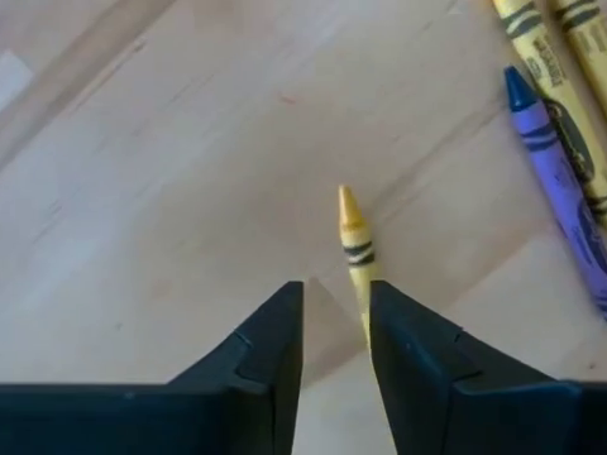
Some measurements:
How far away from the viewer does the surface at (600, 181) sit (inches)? 4.8 in.
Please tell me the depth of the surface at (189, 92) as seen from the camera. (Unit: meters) 0.110 m.
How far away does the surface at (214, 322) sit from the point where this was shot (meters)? 0.124 m.
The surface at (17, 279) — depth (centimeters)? 11.6 cm.
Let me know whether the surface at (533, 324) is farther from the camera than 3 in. Yes.
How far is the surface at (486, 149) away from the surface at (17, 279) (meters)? 0.141 m.
